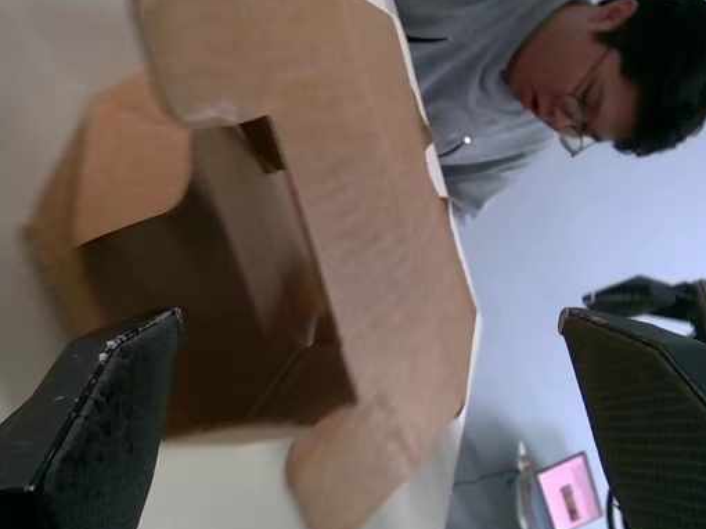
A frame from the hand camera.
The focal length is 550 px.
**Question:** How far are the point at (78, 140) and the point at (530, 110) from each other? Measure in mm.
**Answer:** approx 887 mm

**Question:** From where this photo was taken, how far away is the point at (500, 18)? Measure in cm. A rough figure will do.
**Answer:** That's 88 cm.

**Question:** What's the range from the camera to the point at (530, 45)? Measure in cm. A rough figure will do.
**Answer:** Estimated at 88 cm.

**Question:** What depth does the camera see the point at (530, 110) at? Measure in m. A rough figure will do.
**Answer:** It's 0.91 m away.

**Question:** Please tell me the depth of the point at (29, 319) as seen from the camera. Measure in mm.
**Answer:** I'd say 101 mm.

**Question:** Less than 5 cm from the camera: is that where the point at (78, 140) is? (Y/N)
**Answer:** N.

